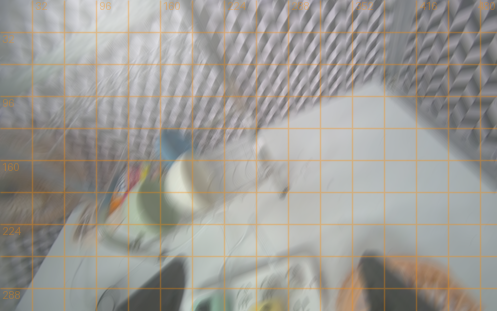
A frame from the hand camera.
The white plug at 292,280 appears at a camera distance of 260 millimetres.
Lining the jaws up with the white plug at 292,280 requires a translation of 51 millimetres to the right and 179 millimetres down.
